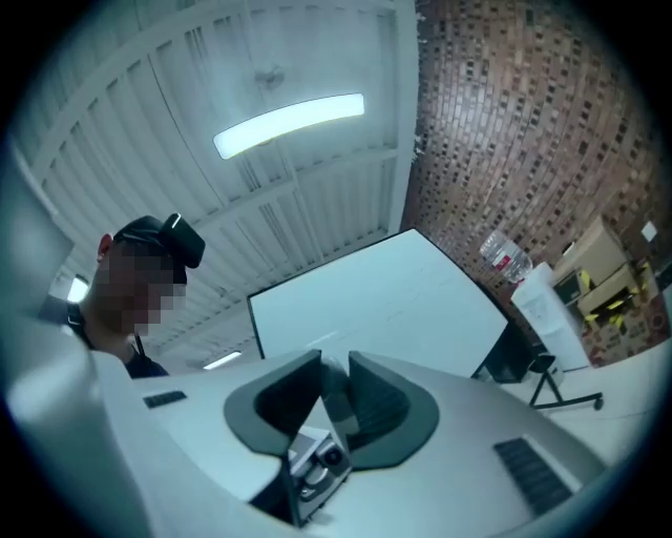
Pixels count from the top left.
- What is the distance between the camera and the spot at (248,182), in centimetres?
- 139.8 cm
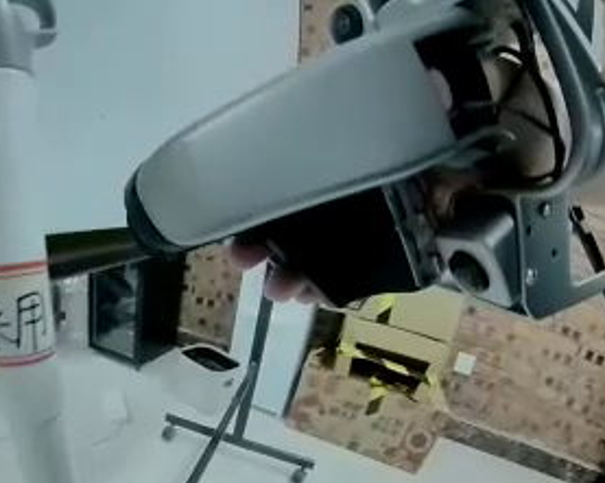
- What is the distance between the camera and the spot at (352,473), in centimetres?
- 114.0 cm
